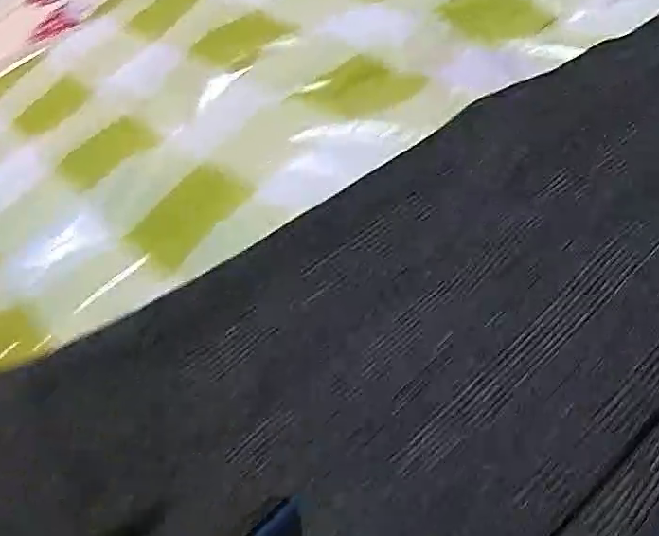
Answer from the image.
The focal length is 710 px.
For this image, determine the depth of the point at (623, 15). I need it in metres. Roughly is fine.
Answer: Estimated at 0.36 metres.
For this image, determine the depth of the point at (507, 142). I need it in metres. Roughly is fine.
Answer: Estimated at 0.28 metres.
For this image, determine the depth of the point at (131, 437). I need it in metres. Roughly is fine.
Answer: Estimated at 0.23 metres.
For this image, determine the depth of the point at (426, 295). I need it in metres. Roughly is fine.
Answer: Estimated at 0.24 metres.
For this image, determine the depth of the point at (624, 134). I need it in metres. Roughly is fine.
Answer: Estimated at 0.28 metres.
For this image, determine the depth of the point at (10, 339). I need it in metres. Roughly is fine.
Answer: Estimated at 0.30 metres.
